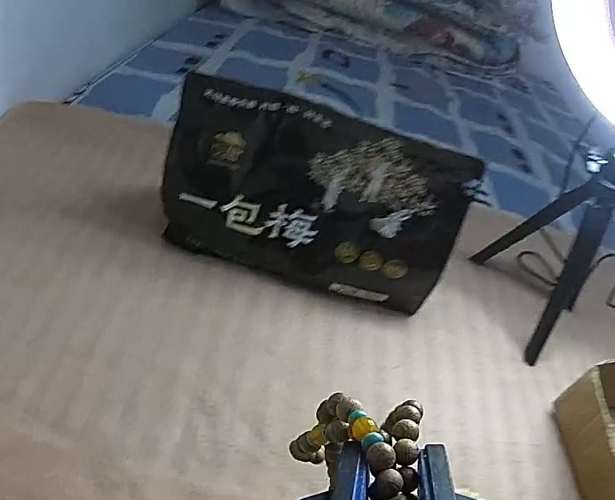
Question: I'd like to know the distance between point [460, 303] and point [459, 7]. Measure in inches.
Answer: A string stretched from point [460, 303] to point [459, 7] would measure 31.7 in.

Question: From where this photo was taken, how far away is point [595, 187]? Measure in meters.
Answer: The camera sees point [595, 187] at a depth of 0.368 m.

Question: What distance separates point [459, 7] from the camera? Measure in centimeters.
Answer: Looking through the camera, point [459, 7] is about 95.7 cm away.

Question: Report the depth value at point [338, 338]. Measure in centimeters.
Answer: The distance between the lens and point [338, 338] is 37.6 cm.

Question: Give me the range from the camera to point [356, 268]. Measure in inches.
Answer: Point [356, 268] sits 15.3 in from the camera.

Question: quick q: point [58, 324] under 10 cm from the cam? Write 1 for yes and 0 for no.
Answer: 0

